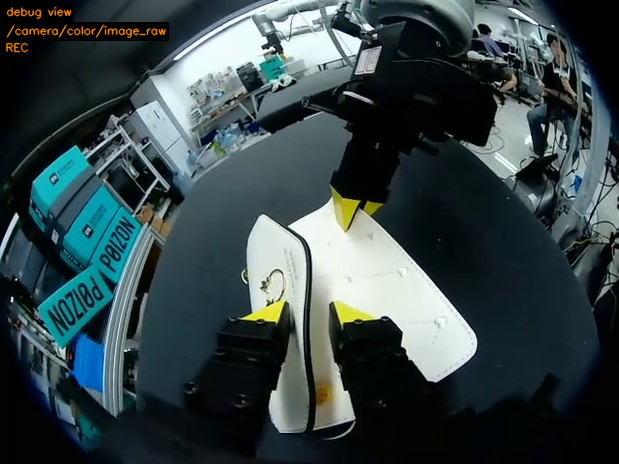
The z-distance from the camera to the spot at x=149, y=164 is 2.74 m.
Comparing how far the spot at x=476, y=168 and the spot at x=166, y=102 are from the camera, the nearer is the spot at x=476, y=168.
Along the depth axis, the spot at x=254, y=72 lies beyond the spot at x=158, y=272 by 2.90 m.
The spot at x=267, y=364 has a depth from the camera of 0.07 m.
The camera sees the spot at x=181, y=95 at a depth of 3.37 m.
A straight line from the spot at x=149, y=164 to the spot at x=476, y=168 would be 4.18 m long.
